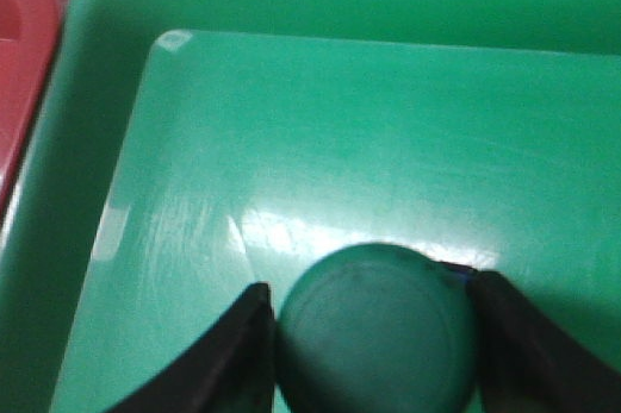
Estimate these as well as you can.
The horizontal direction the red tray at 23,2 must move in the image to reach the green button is right.
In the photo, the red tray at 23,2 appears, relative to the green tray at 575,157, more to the left.
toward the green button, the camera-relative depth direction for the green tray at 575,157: closer
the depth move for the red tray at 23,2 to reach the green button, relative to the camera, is closer
